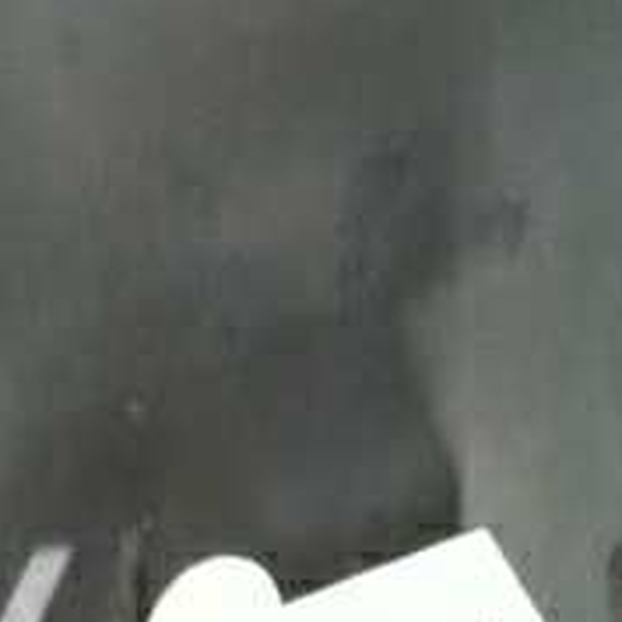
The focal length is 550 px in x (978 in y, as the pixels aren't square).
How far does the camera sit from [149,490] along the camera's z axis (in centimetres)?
10.1

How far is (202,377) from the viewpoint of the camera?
0.329 ft

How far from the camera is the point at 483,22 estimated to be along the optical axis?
0.103 m

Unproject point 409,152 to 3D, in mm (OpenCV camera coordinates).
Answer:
(19, -17, 103)

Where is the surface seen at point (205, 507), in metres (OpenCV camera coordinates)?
(-0.019, 0.020, 0.104)

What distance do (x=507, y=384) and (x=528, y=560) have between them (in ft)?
0.086

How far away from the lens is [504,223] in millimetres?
111

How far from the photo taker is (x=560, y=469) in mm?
124

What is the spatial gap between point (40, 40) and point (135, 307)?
0.088 ft

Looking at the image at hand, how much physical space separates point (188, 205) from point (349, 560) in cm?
5.2

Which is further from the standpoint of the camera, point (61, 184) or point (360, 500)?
point (360, 500)

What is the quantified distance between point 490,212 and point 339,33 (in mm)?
37

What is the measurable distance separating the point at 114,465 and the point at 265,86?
1.78 inches

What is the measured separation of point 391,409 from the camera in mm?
111

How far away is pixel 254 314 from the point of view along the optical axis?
0.101 metres

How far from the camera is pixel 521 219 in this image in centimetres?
11.2

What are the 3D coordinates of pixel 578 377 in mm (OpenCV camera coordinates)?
(60, 8, 121)

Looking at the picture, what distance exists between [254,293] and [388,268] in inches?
1.01

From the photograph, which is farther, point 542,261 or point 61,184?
point 542,261

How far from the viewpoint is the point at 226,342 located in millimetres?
100
